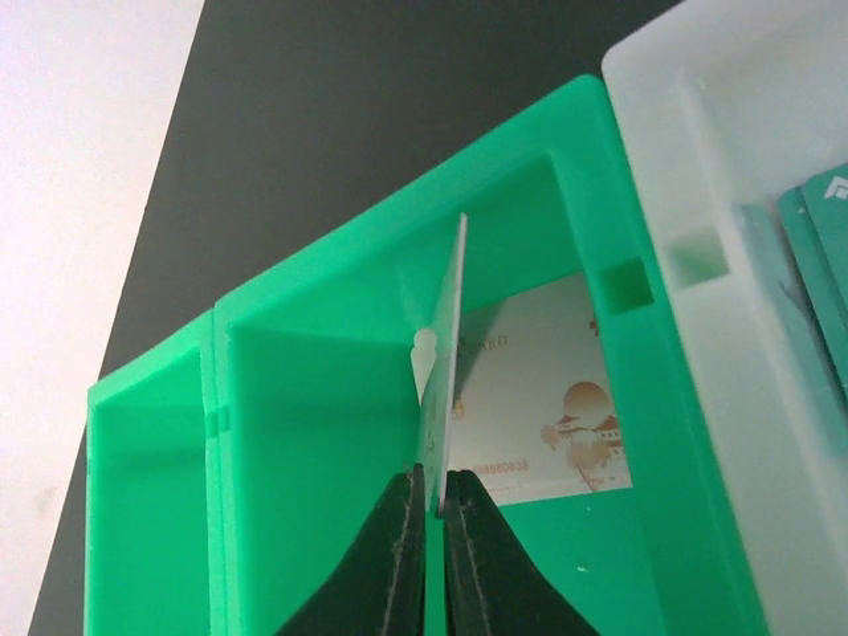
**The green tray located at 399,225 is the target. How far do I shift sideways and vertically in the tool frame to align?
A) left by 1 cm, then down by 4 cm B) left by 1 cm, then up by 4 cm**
B) left by 1 cm, then up by 4 cm

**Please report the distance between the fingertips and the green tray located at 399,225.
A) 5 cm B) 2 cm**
A) 5 cm

